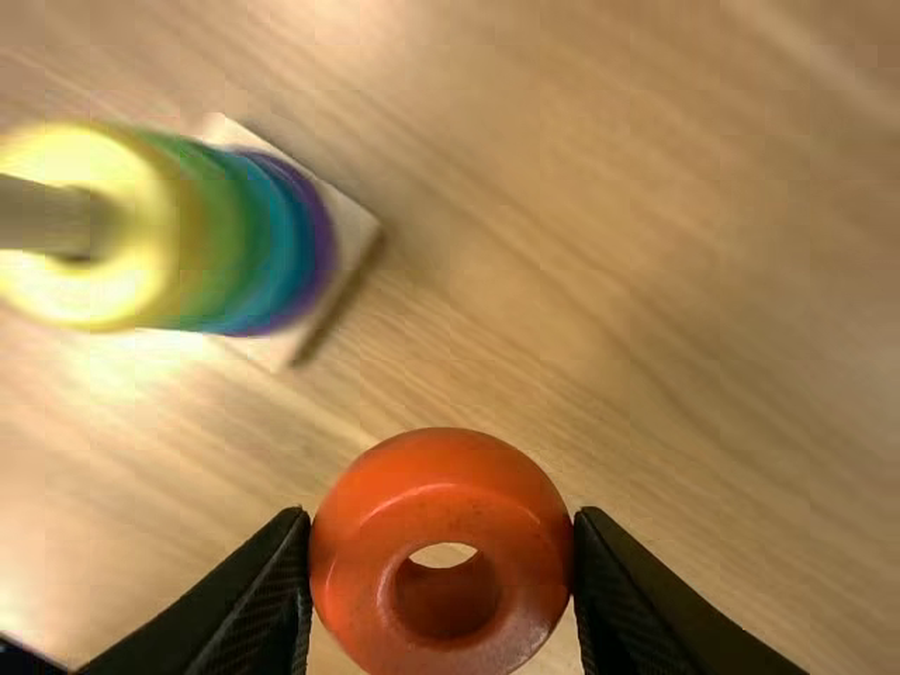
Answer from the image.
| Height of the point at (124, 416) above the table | 0.0 cm. |
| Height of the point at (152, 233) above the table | 13.8 cm. |
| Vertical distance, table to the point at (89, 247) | 14.5 cm. |
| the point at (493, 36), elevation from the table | 0.0 cm. |
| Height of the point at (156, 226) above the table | 13.8 cm. |
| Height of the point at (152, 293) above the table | 13.7 cm. |
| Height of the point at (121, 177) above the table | 13.9 cm. |
